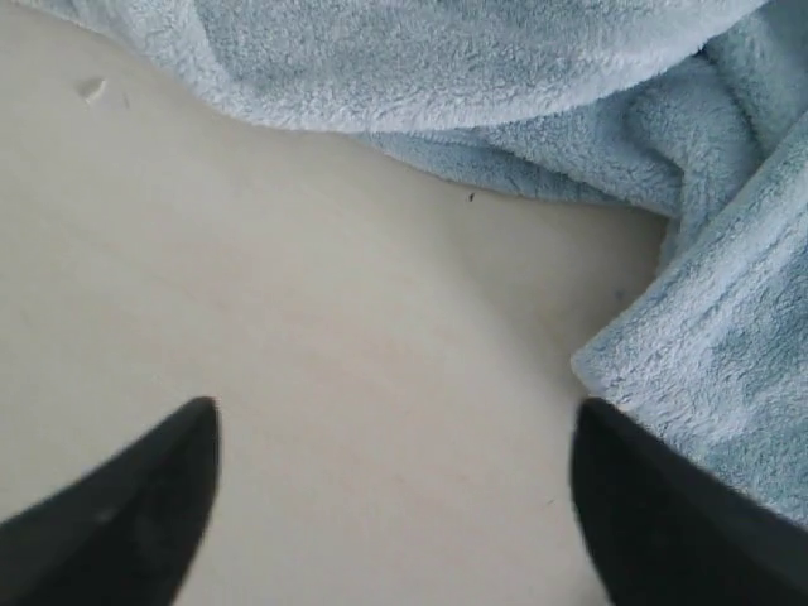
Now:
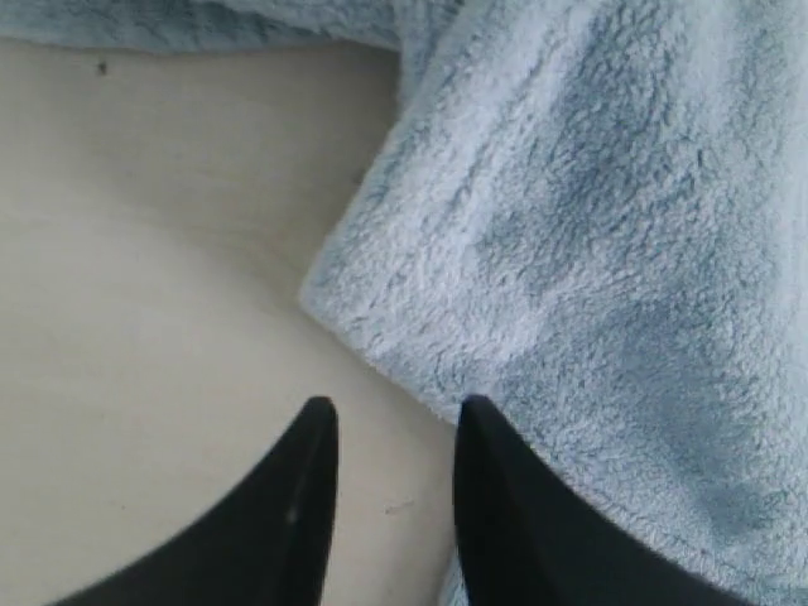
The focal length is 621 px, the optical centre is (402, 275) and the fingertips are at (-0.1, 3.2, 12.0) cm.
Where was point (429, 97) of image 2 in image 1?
[704, 247]
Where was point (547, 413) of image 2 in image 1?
[742, 488]
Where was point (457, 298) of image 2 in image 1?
[692, 382]
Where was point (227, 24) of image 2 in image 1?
[559, 185]
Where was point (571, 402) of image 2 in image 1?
[763, 485]
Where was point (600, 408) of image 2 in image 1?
[785, 496]
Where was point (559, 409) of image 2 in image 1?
[753, 488]
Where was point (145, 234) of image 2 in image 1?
[467, 301]
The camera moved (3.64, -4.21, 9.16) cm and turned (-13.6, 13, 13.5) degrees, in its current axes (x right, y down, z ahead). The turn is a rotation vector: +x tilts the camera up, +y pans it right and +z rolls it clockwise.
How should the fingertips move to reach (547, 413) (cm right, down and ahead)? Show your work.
Match in image 1: (742, 488)
Lens distortion: small
Without the rotation = (742, 488) rotated by (13.6, -13, -13.5) degrees = (587, 264)
Shift in y = 264 − 413 = -149 px
Pixels from centre = 264 − 275 = -11 px
Depth = (focal length × move down − pixels from centre × move ahead) ÷ shift = (621 × (-4.21) − (-11) × 9.16) ÷ (-149) = (-2614.41 − (-100.76)) ÷ (-149) = -2513.65 ÷ (-149) = 16.9 cm
Right of the camera = (x − centre x) × depth ÷ focal length = (547 − 402) × 16.9 ÷ 621 = 3.9 cm
Down from the camera = (y − centre y) × depth ÷ focal length = (413 − 275) × 16.9 ÷ 621 = 3.8 cm
From the fingertips = (right, down, depth) − fingertips = (3.9, 3.8, 16.9) − (-0.1, 3.2, 12.0) = (4.0, 0.6, 4.9) cm
Is that point where the fingertips would close? no
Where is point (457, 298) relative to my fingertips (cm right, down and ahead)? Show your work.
Match in image 1: (692, 382)
Lens distortion: small
Without the rotation = (692, 382) rotated by (13.6, -13, -13.5) degrees = (533, 182)
Shift in y = 182 − 298 = -116 px
Pixels from centre = 182 − 275 = -93 px
Depth = (focal length × move down − pixels from centre × move ahead) ÷ shift = (621 × (-4.21) − (-93) × 9.16) ÷ (-116) = (-2614.41 − (-851.88)) ÷ (-116) = -1762.53 ÷ (-116) = 15.2 cm
Right of the camera = (x − centre x) × depth ÷ focal length = (457 − 402) × 15.2 ÷ 621 = 1.3 cm
Down from the camera = (y − centre y) × depth ÷ focal length = (298 − 275) × 15.2 ÷ 621 = 0.6 cm
From the fingertips = (right, down, depth) − fingertips = (1.3, 0.6, 15.2) − (-0.1, 3.2, 12.0) = (1.4, -2.6, 3.2) cm
Is that point where the fingertips would close? no
